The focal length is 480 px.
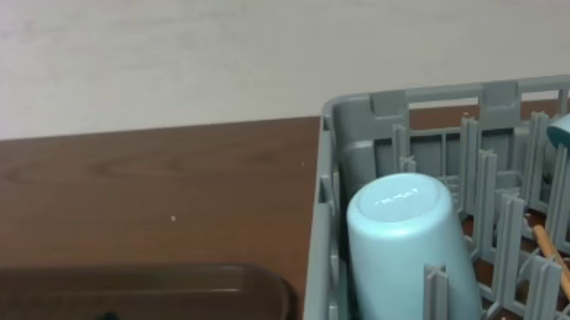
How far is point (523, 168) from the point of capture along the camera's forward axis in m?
0.39

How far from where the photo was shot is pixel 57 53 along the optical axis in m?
0.64

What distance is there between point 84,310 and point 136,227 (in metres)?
0.10

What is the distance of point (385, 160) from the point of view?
1.361 feet

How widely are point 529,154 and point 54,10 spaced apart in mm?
560

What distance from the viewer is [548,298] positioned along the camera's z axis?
0.21 metres

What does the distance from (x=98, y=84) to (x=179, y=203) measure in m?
0.25

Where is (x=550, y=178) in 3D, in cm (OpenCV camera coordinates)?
(21.8, 1.5, 36.6)

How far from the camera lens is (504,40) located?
20.91 inches

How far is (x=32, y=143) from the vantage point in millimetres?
686

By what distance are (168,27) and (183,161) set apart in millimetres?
165

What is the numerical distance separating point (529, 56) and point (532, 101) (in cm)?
17.1

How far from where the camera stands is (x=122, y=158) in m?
0.60

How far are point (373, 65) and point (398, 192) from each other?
0.35 meters

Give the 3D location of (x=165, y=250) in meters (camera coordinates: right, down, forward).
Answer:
(-0.100, 0.078, 0.420)

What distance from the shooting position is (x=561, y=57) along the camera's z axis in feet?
1.73

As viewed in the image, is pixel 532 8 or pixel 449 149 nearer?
pixel 449 149

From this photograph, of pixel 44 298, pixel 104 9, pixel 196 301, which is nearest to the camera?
pixel 196 301

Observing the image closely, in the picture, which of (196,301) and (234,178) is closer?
(196,301)

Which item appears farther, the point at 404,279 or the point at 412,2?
the point at 412,2

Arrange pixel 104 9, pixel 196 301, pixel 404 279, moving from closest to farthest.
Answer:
pixel 404 279, pixel 196 301, pixel 104 9

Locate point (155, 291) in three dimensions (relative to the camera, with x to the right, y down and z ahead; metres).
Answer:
(-0.097, 0.100, 0.372)

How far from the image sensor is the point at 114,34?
612mm
